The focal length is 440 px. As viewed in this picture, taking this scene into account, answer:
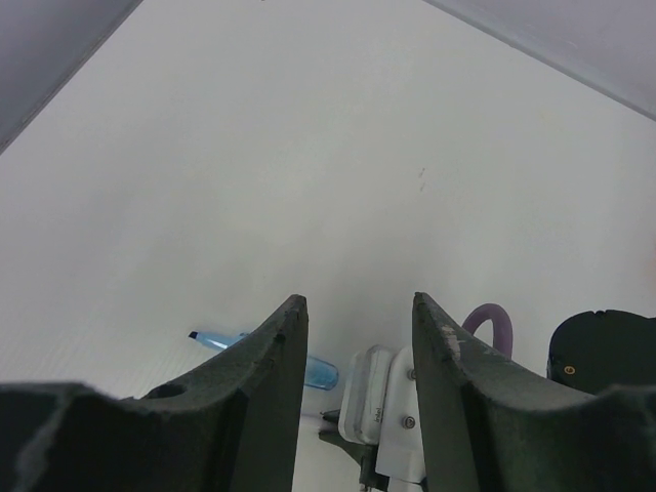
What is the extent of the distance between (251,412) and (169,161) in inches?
14.28

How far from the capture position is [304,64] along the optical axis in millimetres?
468

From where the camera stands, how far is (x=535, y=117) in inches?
19.85

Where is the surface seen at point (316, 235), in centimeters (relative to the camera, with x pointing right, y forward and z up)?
(-1.0, 39.9, 1.0)

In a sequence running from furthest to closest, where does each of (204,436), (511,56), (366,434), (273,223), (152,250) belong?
1. (511,56)
2. (273,223)
3. (152,250)
4. (366,434)
5. (204,436)

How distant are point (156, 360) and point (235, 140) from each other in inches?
8.00

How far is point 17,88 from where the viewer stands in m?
0.403

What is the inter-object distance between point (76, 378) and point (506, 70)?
54.0cm

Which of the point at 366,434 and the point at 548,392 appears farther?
the point at 366,434

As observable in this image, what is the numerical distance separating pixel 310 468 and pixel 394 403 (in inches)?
7.18

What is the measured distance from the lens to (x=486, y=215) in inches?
17.31

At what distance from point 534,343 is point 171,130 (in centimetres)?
38.6

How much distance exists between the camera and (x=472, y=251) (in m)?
0.422

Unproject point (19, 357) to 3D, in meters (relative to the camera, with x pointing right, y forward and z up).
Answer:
(-0.214, 0.326, -0.078)

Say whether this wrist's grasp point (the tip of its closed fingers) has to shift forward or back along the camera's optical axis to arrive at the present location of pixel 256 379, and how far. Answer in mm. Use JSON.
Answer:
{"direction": "back", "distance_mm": 66}

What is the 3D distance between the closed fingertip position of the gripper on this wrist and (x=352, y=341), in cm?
23.0

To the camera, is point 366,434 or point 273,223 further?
point 273,223

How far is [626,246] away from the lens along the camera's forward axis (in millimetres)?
459

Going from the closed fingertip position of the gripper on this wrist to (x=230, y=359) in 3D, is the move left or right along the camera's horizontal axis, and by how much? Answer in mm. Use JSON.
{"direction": "left", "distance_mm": 31}

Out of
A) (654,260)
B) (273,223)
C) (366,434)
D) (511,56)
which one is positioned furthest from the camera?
(511,56)

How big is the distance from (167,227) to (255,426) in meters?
0.326

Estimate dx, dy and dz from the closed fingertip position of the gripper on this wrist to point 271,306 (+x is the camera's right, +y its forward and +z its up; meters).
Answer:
(-0.057, 0.220, -0.031)

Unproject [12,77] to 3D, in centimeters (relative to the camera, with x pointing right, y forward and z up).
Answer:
(-26.7, 39.9, 14.4)

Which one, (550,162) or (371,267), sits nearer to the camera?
(371,267)

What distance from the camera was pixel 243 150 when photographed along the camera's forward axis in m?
0.417

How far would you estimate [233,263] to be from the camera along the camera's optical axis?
37.6 centimetres

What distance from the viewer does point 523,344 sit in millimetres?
396
